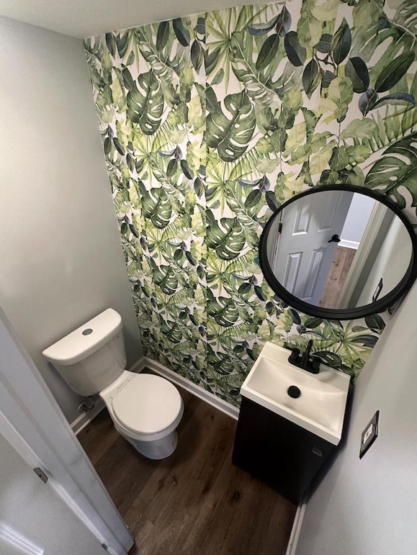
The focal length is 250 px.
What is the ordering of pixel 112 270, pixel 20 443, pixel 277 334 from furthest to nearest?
pixel 112 270
pixel 277 334
pixel 20 443

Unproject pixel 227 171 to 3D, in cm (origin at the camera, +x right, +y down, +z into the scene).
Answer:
(9, -45, 105)

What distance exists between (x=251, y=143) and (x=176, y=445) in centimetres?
183

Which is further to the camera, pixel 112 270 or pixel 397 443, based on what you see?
pixel 112 270

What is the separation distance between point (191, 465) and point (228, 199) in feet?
5.35

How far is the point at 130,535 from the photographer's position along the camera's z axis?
49.3 inches

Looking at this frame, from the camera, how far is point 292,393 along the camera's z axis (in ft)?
3.84

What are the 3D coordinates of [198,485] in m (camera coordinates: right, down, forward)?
(-0.06, 1.27, 1.46)

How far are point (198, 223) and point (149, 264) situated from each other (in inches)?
20.9

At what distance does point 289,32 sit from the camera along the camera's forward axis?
2.47ft

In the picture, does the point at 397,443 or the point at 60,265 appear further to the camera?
the point at 60,265

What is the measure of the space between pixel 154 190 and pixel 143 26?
621 mm

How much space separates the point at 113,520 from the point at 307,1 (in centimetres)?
194

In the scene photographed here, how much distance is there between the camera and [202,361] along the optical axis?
1.76 m

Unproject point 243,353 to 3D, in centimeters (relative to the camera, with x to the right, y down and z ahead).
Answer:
(22, 46, 148)

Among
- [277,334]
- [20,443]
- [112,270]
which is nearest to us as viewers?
[20,443]

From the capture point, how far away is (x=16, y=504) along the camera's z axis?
530 millimetres

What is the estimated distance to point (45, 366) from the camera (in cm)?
143

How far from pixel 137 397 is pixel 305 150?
5.15 ft

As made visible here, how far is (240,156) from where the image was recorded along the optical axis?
99cm

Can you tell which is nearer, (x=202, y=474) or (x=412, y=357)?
(x=412, y=357)

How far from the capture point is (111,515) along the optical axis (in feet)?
3.25

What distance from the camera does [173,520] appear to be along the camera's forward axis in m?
1.33
